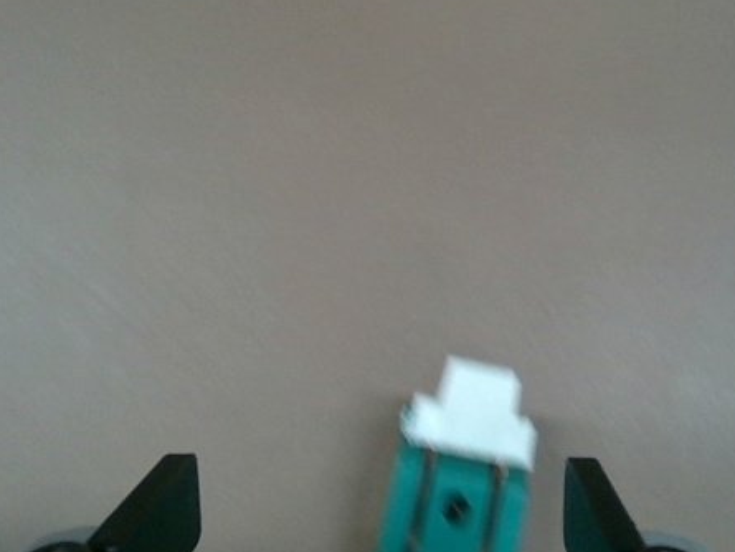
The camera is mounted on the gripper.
How far into the scene is pixel (x=714, y=532), counting from the camera? Report lengths in centimeters. No need to be exact.
23
Guess how far the load switch seen at (x=459, y=521) is from the lens. Report lengths in centimeters. No need to be exact.
19
Now determine: the white lever seen at (x=469, y=407) or pixel (x=545, y=541), which is farther from the camera?
pixel (x=545, y=541)
Any idea how far pixel (x=387, y=271) is from pixel (x=714, y=532)? Report lengths in centimeters. No need to be exact.
16
Tell me how far it is between pixel (x=573, y=35) and the load switch seen at (x=459, y=521). Report lengths in centimeters. No need to be exact.
22
